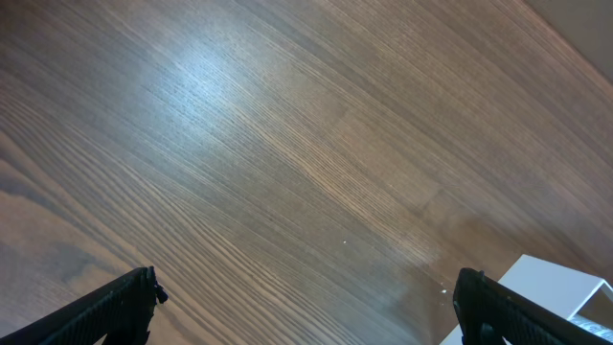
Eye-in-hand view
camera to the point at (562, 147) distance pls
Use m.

The camera is 0.440 m from the point at (562, 147).

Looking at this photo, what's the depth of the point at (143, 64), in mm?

About 369 mm from the camera.

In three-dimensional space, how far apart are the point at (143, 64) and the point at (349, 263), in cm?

Somewhere around 35.2 cm.

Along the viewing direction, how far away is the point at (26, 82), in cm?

35.4 cm from the camera.

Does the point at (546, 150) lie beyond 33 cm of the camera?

Yes

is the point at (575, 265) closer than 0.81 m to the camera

Yes

